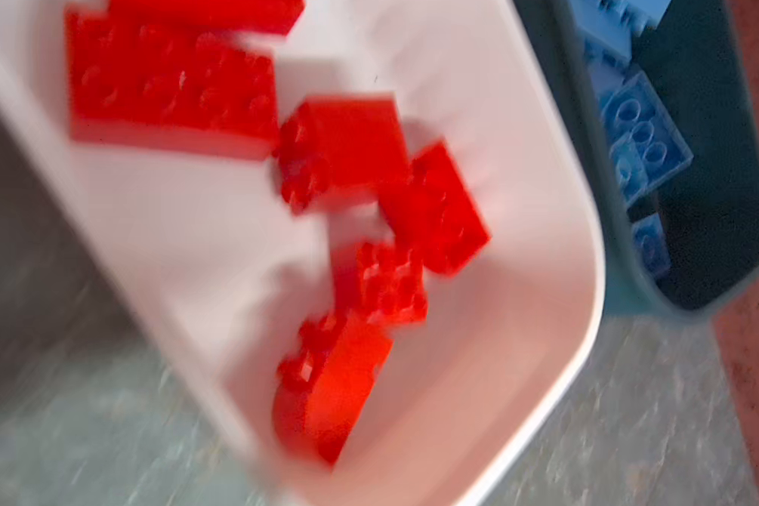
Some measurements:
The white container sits 17.8 cm from the camera.
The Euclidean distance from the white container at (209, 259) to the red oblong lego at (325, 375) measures 5.7 cm.
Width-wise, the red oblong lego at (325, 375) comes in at 3.2 cm.
